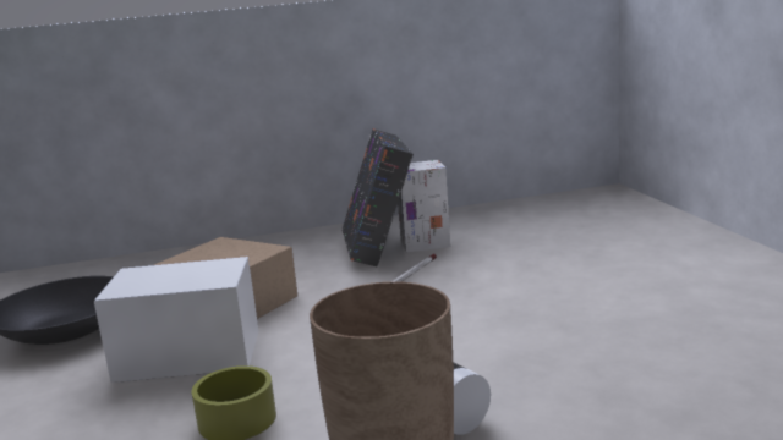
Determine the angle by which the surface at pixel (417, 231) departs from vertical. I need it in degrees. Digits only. 0
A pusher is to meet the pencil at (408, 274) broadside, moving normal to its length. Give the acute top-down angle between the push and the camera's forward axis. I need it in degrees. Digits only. 59
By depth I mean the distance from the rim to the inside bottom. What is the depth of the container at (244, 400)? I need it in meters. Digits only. 0.029
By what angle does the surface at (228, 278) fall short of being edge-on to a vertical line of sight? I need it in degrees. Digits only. 90
